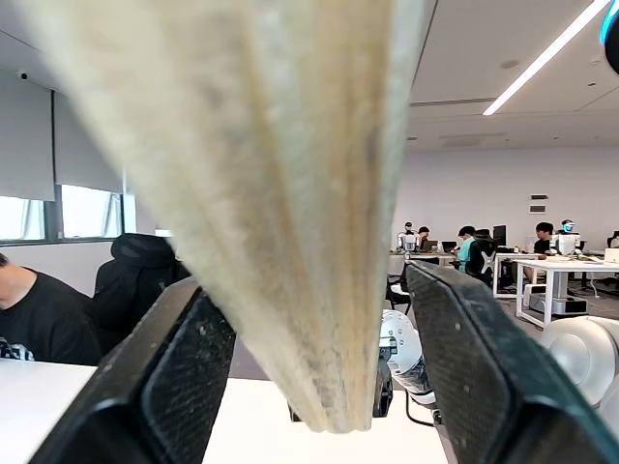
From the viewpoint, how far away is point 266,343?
0.260 feet

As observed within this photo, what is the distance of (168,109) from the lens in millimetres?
52

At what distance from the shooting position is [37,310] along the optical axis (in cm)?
81.8

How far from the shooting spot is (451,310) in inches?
2.72

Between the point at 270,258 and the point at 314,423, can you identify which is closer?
the point at 270,258

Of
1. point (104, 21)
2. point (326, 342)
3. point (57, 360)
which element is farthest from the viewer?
point (57, 360)

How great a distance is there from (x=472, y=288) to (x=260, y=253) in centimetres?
5.0

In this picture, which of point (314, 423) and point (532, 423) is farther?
point (314, 423)

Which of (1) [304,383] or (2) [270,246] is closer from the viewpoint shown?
(2) [270,246]

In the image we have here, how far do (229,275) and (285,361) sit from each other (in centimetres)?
3.1

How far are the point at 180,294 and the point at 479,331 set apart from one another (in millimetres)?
66

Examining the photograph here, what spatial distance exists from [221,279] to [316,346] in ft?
0.100

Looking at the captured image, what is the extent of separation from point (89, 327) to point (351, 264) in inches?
43.75

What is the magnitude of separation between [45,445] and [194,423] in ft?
0.082

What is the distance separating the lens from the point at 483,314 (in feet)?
0.199

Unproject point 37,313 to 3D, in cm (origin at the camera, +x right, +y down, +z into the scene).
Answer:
(-78.6, 17.8, 81.6)

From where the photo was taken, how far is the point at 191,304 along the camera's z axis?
66 millimetres

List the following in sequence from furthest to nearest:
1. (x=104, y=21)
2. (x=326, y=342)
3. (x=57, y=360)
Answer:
1. (x=57, y=360)
2. (x=326, y=342)
3. (x=104, y=21)

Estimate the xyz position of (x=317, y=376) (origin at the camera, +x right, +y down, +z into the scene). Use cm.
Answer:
(0.0, 3.6, 8.3)

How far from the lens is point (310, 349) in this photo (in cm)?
7.8

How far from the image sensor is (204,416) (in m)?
0.065

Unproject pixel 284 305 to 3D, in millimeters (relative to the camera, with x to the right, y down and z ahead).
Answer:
(-8, 13, 70)

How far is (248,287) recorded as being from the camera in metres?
0.067
